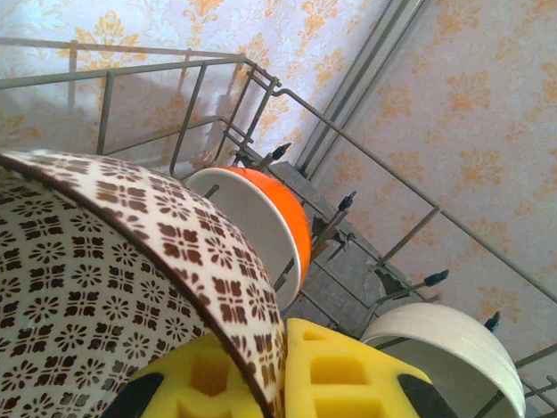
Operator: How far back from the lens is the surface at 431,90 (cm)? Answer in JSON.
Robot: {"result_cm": 45.0}
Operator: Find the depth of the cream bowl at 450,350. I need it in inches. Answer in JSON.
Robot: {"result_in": 8.4}
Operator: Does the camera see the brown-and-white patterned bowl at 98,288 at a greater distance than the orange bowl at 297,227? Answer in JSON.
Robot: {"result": false}
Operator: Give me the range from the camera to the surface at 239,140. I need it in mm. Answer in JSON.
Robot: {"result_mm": 412}
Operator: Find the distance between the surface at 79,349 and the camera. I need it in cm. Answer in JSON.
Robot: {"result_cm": 12.8}
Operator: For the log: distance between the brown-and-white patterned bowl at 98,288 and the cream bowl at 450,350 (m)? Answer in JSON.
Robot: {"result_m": 0.202}
